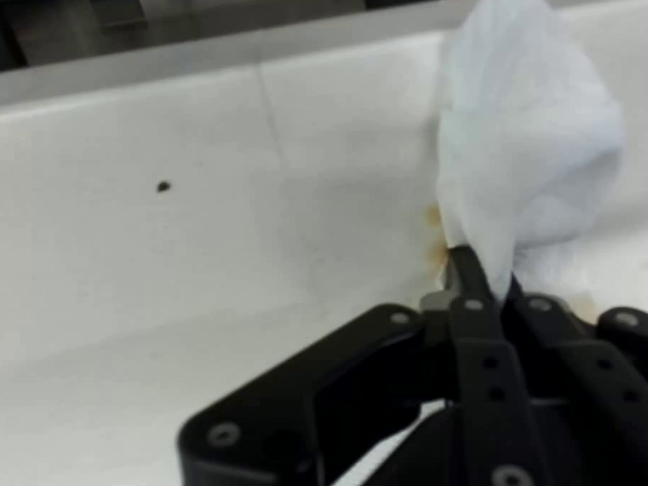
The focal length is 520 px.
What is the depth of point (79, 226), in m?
0.14
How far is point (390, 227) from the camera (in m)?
0.16
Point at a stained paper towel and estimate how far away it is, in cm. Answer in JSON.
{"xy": [532, 118], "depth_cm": 14.4}
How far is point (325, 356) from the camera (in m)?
0.10
